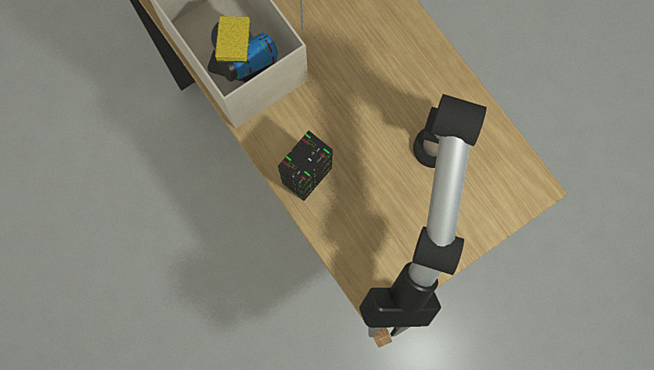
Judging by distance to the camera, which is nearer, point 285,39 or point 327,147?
point 327,147

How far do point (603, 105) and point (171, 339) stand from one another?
1.66 metres

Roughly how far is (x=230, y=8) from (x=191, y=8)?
89 mm

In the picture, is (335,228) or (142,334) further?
(142,334)

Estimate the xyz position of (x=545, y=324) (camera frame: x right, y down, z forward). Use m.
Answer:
(0.716, 0.456, 2.636)

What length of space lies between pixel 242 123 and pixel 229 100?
7.56 inches

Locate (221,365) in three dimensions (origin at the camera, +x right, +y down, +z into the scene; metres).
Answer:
(-0.341, 0.586, 2.607)

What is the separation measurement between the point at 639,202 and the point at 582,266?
0.30 m

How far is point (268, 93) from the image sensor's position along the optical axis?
1751 mm

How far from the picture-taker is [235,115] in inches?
68.41

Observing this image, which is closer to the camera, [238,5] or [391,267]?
[391,267]

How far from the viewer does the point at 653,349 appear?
2621mm

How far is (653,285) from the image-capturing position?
2661mm

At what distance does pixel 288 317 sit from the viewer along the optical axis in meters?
2.64

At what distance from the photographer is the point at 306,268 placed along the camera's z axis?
8.757 feet

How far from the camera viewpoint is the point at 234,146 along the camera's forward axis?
275.0 cm

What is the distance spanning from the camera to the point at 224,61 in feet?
5.50
